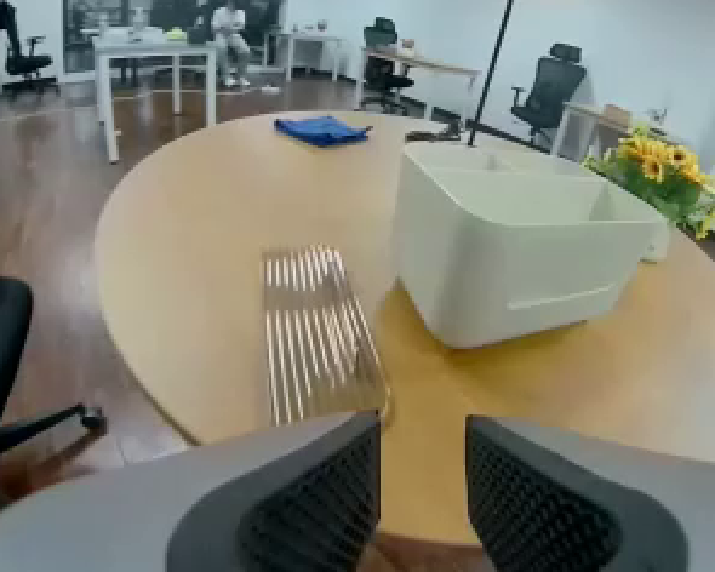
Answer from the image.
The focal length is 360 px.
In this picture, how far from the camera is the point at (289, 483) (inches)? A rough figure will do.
3 in.
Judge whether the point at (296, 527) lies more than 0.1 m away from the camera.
Nope.
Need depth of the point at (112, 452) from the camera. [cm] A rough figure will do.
81 cm.
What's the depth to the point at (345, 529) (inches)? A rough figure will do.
4 in.
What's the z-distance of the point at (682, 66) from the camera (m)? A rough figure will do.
1.93 m.
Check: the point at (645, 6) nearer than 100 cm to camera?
Nope.
